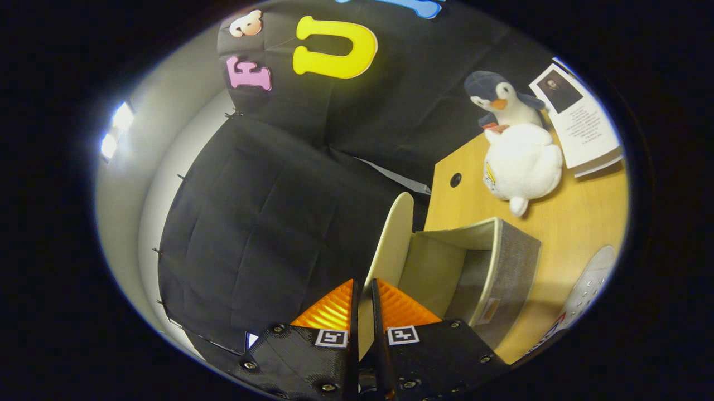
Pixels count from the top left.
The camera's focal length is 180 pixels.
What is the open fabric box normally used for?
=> It is normally used for storing things.
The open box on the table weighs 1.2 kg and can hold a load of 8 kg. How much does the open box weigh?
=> The open box weighs 1.2 kg.
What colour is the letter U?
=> Yellow
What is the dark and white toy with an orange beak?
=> It is a plush penguin.
What's the distance from my viewpoint to the surface at x=397, y=137? Use cm. No need to be exact.
=> 74
Depth to the open storage box at x=502, y=267, please. Use cm. No need to be exact.
=> 14
